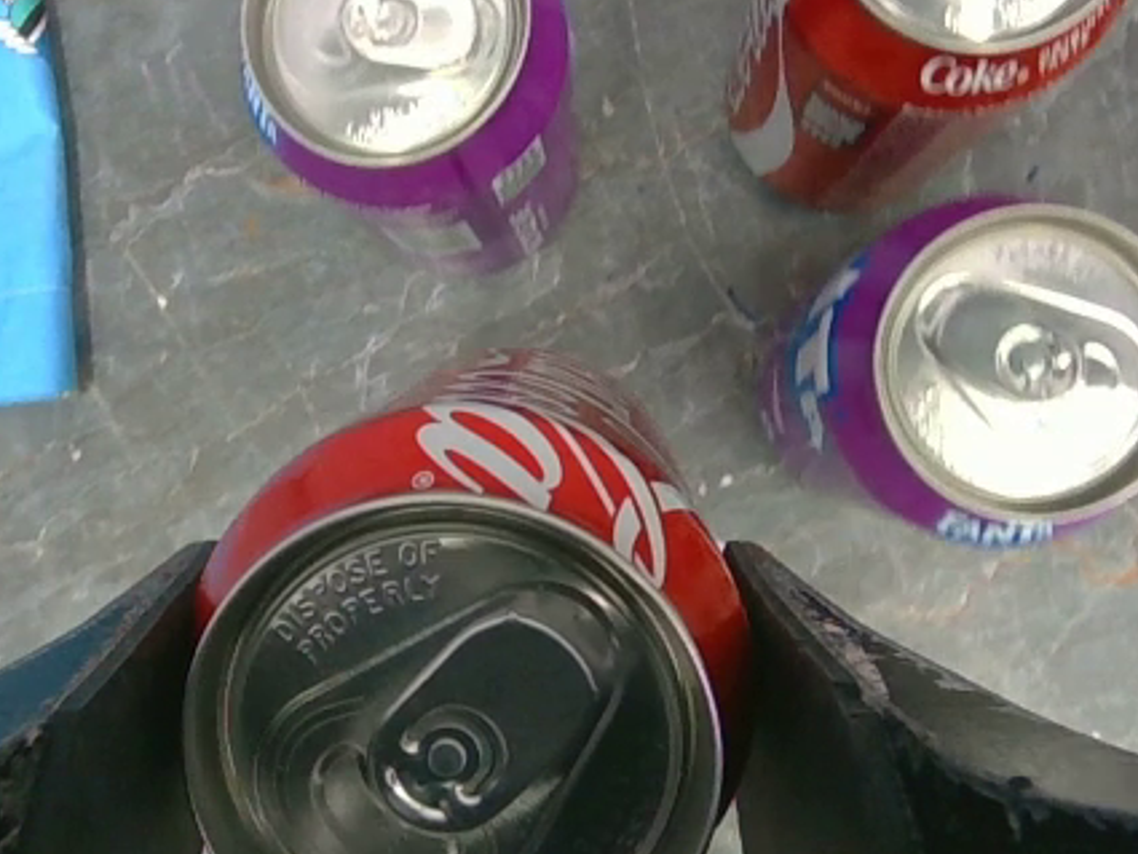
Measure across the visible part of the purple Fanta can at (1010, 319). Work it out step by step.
True span ≈ 5.9 cm
Endpoints: (923, 525), (1058, 207)
Span in the image = √((1058 − 923)² + (525 − 207)²) = 345 px
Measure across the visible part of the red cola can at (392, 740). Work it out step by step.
True span ≈ 6.2 cm
Endpoints: (207, 842), (721, 560)
Span in the image = √((721 − 207)² + (842 − 560)²) = 586 px
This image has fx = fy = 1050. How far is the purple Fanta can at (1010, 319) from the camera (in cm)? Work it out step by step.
Depth = focal length × true span / span in the image = 1050 × 5.9 / 345 = 18.0 cm
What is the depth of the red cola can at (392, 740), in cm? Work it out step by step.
Depth = focal length × true span / span in the image = 1050 × 6.2 / 586 = 11.1 cm
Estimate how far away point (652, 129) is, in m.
0.296
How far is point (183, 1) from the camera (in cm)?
31.1
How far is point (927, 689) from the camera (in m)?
0.093
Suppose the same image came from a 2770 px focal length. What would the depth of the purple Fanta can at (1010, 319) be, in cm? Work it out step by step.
Depth = focal length × true span / span in the image = 2770 × 5.9 / 345 = 47.4 cm
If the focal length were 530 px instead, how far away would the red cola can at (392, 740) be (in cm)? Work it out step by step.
Depth = focal length × true span / span in the image = 530 × 6.2 / 586 = 5.6 cm
